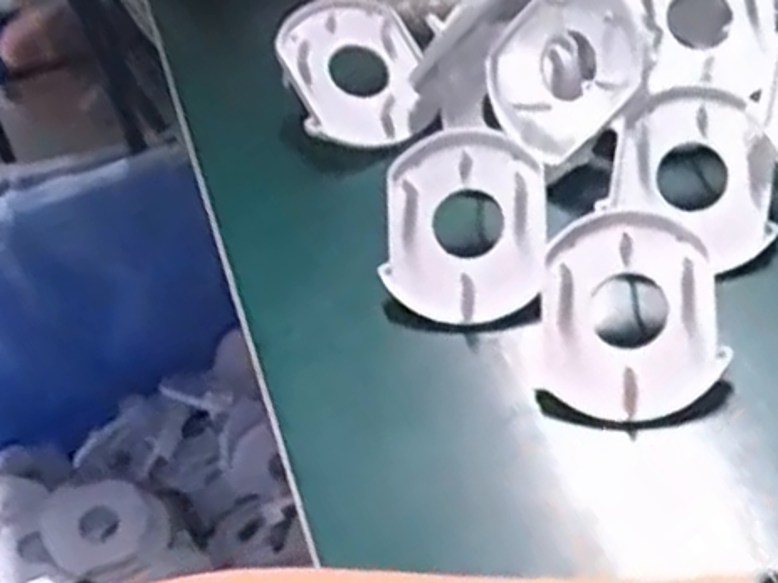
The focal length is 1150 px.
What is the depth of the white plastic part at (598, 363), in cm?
38.3
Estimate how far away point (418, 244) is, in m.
0.408
